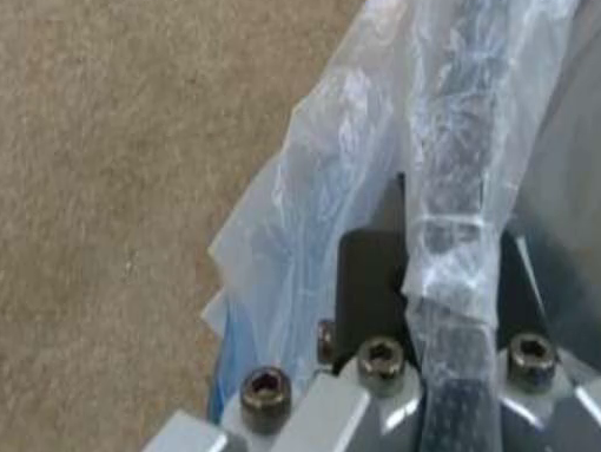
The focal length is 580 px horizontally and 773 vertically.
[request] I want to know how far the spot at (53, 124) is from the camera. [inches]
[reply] roughly 16.2 in
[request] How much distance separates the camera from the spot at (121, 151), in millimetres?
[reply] roughly 409 mm
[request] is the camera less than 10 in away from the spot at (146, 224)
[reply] no
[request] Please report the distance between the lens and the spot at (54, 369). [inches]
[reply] roughly 14.4 in
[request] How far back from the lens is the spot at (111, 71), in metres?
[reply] roughly 0.426 m
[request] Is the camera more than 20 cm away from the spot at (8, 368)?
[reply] yes
